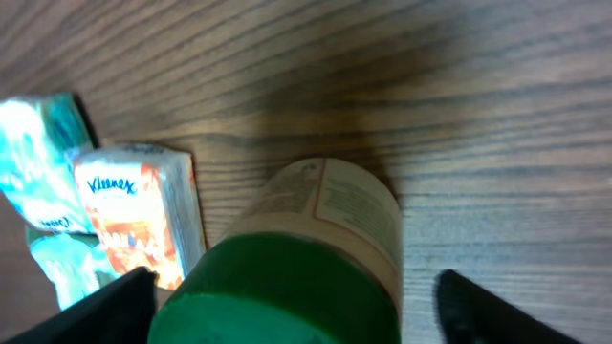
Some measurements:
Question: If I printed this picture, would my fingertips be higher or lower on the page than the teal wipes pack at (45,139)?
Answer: In the picture, the fingertips appear lower than the teal wipes pack at (45,139).

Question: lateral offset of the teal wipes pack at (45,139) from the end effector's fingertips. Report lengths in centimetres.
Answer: Probably 12.7 centimetres left.

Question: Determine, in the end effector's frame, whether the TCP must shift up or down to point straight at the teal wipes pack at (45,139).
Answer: It's up.

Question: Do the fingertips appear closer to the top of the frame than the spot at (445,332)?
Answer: Yes.

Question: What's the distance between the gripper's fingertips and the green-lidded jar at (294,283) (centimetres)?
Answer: Around 3.0 centimetres, I'd say.

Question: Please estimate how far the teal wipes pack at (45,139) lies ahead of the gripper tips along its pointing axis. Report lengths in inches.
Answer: Close to 2.8 inches.

